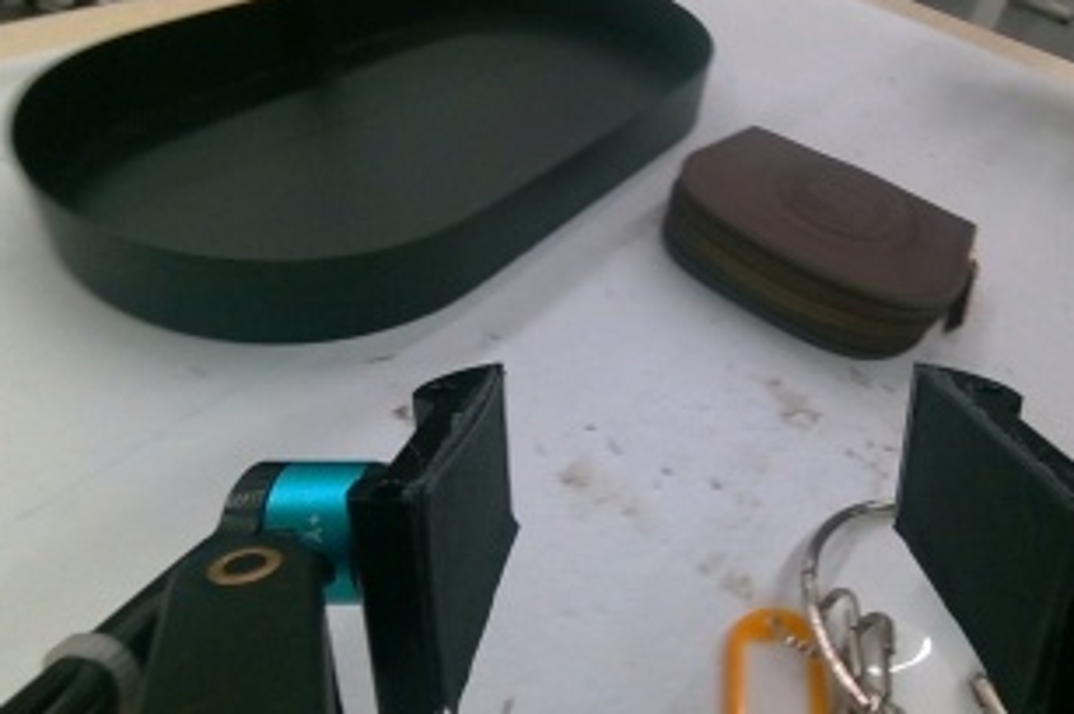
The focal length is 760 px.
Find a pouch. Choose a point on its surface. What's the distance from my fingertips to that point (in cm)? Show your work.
Where the fingertips would meet: at (705, 463), depth ≈ 11.4 cm
Pouch: at (816, 239), depth ≈ 25.6 cm
Ahead = object depth − fingertip depth = 25.6 − 11.4 = 14.2 cm
Right of the fingertips ≈ 5.0 cm
Down from the fingertips ≈ -6.6 cm
Total distance = √(ahead² + right² + down²) = √(14.2² + 5.0² + (-6.6)²) = 16.4 cm
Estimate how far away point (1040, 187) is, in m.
0.381
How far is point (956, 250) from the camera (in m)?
0.272
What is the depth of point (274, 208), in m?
0.259
